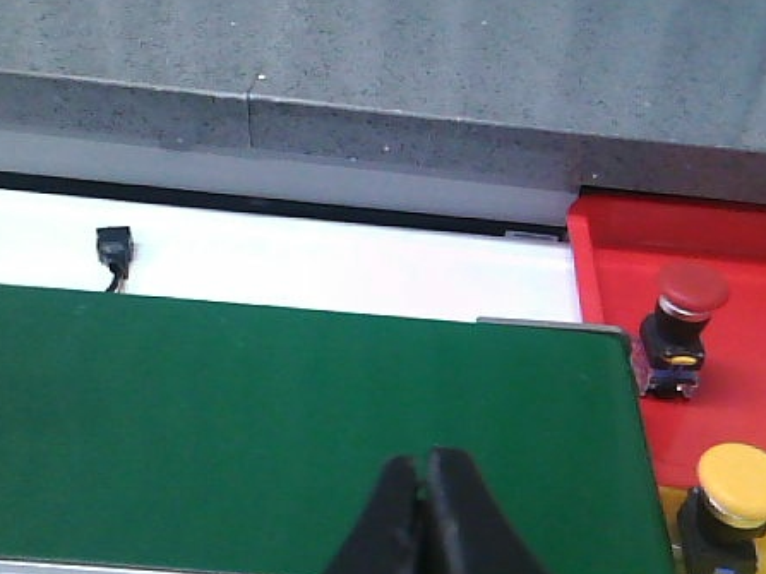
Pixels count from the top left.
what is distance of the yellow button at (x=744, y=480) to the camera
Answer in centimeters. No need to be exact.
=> 35
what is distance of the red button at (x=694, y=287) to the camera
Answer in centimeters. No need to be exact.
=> 45
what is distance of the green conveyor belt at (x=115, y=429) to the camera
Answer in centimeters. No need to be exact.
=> 35
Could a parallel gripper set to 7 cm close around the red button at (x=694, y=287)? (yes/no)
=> Yes.
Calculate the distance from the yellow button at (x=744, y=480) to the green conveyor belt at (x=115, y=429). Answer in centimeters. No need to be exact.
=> 26
